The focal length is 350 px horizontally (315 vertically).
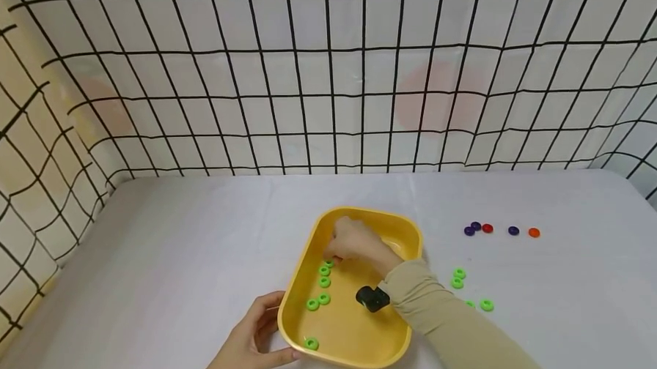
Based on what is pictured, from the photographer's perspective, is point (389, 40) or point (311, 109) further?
point (311, 109)

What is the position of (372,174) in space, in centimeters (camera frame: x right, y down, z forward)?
(9.0, -2.3, 71.1)

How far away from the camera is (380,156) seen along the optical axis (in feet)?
2.246

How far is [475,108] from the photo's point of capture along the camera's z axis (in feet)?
1.920

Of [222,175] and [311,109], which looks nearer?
[311,109]

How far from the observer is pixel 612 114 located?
0.597 m

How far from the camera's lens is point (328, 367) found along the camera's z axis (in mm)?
442

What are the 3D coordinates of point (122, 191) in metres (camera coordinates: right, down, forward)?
(-0.403, 0.014, 0.705)

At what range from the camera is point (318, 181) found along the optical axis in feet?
2.313

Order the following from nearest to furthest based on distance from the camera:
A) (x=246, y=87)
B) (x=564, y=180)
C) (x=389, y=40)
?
(x=389, y=40) → (x=246, y=87) → (x=564, y=180)

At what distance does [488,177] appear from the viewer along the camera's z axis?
68.3 centimetres

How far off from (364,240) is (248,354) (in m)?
0.200

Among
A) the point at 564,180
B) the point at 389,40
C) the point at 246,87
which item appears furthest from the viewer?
the point at 564,180

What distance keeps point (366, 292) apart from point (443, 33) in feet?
1.383

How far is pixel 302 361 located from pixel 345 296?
0.111 metres

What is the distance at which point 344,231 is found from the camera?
495 mm

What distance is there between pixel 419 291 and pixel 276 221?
0.319 metres

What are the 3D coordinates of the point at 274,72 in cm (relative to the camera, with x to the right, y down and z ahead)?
(-8.5, -19.7, 55.5)

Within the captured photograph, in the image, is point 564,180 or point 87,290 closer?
point 87,290

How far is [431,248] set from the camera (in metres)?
0.580

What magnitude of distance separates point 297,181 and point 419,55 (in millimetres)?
340

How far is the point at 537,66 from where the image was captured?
528mm

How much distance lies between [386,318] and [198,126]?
470 millimetres
